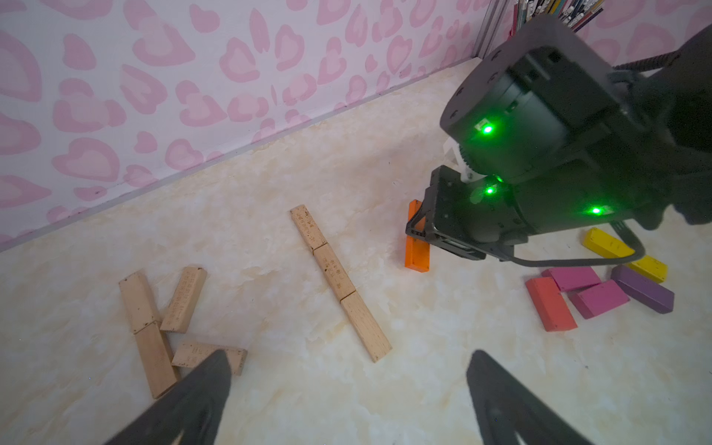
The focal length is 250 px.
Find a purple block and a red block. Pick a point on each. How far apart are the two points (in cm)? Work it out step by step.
Purple block: pixel (641, 289), depth ≈ 31.9 cm
Red block: pixel (550, 304), depth ≈ 31.0 cm
Offset across the image ≈ 12.5 cm
Depth offset = 31.9 - 31.0 = 0.9 cm
Total distance = √(offset across the image² + depth offset²) = √(12.5² + 0.9²) = 12.5 cm
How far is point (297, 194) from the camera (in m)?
0.418
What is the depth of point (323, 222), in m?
0.388
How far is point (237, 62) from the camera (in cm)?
40.5
